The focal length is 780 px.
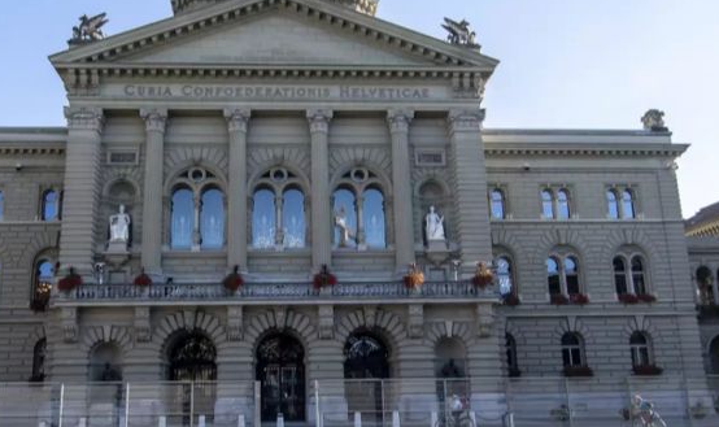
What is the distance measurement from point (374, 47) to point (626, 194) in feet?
67.8

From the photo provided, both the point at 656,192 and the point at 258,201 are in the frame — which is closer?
the point at 258,201

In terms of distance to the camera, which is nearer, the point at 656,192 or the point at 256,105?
the point at 256,105

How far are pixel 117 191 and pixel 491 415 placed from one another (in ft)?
75.8

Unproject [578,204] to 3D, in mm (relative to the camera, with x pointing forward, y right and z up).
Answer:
(52158, 14197, 598)

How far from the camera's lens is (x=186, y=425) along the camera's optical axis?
27108 mm

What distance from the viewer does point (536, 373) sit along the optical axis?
160 feet

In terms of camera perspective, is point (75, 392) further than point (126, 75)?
No

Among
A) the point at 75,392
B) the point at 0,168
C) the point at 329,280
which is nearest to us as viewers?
the point at 75,392

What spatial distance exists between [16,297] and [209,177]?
1437cm

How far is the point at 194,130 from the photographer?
141ft

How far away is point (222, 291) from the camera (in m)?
38.6

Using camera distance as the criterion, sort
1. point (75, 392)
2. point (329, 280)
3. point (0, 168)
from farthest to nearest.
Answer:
point (0, 168) → point (329, 280) → point (75, 392)

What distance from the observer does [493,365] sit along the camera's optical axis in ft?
133

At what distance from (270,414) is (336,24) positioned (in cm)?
2169

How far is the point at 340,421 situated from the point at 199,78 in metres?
20.6

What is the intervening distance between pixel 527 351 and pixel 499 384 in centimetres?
2018

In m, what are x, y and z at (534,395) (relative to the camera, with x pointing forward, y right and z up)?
(29.28, 6.39, -6.69)

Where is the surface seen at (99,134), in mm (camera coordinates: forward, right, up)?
(41687, -14206, 4332)

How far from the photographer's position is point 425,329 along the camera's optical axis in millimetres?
40189

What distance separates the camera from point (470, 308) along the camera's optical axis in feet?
134

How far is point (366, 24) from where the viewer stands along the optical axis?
43.5 metres

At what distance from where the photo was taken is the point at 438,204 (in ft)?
146
